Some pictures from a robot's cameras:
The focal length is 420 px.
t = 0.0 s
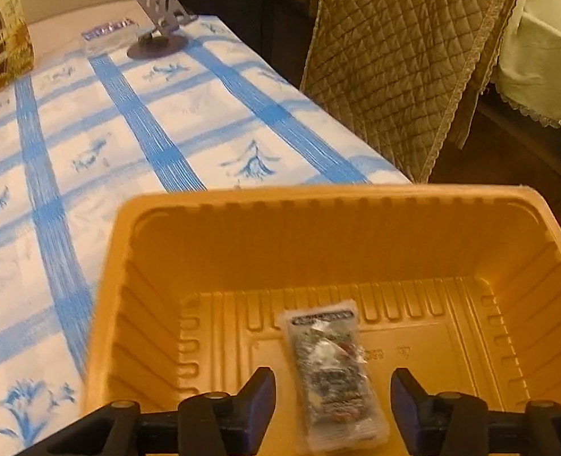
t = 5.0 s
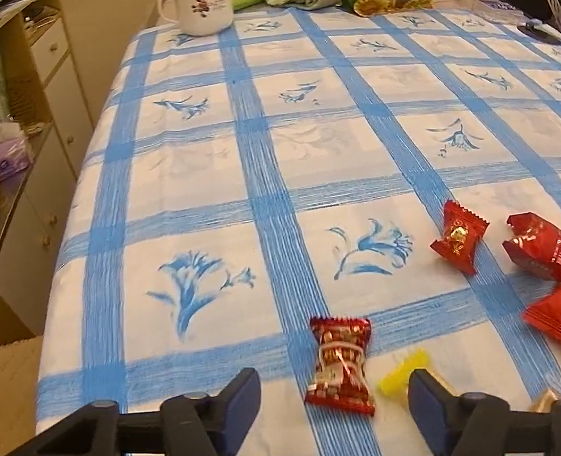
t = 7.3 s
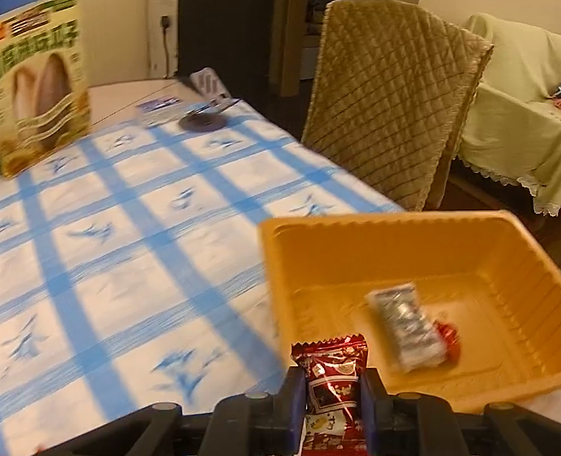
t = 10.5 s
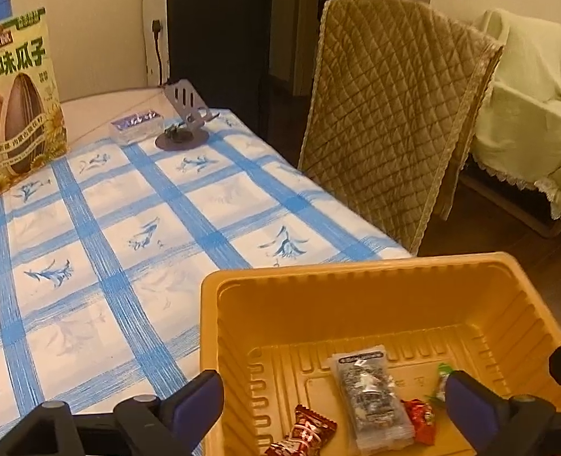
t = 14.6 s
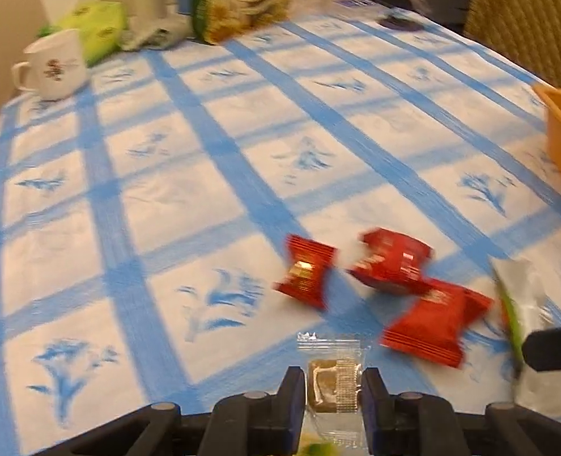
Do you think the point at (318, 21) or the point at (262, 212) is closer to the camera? The point at (262, 212).
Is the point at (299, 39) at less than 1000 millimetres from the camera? Yes.
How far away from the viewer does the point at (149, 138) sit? 422 millimetres.
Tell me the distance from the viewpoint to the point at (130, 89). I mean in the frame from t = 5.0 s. 455 millimetres.
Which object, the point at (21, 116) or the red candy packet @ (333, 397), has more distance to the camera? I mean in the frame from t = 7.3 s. The point at (21, 116).
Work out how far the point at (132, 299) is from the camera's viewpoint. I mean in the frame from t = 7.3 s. 384 millimetres.
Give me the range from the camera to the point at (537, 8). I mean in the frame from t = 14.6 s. 822 millimetres.
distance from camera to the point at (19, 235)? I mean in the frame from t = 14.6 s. 331 millimetres.
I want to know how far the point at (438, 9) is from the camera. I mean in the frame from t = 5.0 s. 655 millimetres.
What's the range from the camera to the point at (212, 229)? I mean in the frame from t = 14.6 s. 318 millimetres.
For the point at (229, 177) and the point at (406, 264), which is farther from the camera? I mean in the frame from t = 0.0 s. The point at (229, 177).
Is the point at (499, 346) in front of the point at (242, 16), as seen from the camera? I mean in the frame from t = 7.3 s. Yes.
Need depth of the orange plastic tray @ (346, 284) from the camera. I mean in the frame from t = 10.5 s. 335 millimetres.
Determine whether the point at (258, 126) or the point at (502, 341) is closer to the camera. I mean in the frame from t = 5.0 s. The point at (502, 341).
